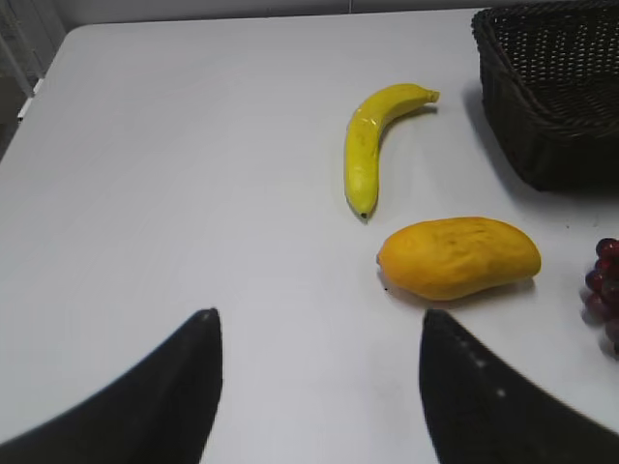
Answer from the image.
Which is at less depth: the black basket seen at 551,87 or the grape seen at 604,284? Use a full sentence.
Comparing the black basket seen at 551,87 with the grape seen at 604,284, the nearer to the camera is the grape.

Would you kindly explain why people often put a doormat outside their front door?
It lets people wipe dirt and water off their shoes before going inside.

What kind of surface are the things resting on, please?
A plain white tabletop

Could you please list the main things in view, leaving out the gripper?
Banana, orange-yellow mango-like fruit, dark red grapes, black basket

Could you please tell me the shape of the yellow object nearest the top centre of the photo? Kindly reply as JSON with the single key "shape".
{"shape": "long and curved"}

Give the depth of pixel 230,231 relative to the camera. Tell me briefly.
Pixel 230,231 sits 39.9 cm from the camera.

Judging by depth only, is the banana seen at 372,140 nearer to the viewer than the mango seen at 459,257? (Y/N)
N

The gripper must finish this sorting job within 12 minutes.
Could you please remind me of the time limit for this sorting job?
12 minutes

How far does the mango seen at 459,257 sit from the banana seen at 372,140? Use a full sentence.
Measured point to point, the banana seen at 372,140 and the mango seen at 459,257 are 15.0 cm apart.

